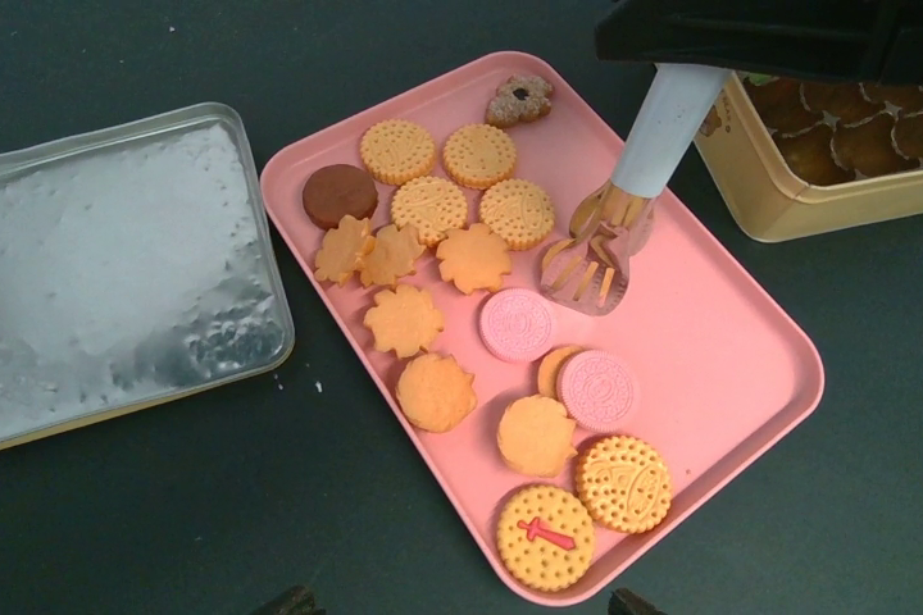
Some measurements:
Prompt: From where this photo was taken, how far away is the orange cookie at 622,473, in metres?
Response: 0.280 metres.

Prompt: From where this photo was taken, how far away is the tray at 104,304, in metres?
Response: 0.310 metres.

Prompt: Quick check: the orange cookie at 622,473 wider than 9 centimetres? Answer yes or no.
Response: No.

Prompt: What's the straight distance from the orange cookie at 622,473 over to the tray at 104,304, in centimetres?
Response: 29.5 centimetres.

